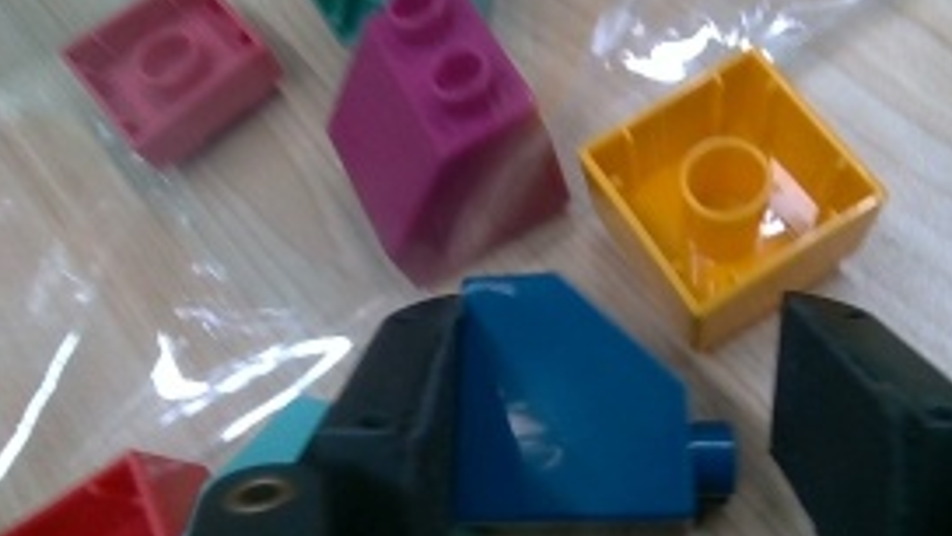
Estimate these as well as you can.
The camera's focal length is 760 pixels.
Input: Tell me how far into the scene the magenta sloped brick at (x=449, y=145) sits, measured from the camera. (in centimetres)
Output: It's about 10.8 centimetres away.
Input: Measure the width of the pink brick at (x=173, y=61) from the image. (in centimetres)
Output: 3.2 centimetres or so.
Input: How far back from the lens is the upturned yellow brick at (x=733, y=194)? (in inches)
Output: Looks like 4.6 inches.
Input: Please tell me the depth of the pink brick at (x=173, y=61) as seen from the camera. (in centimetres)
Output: 15.3 centimetres, roughly.
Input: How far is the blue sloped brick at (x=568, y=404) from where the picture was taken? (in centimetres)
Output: Roughly 8.6 centimetres from the viewpoint.
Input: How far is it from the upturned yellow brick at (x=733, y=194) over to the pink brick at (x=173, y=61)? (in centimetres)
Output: They're about 11.5 centimetres apart.
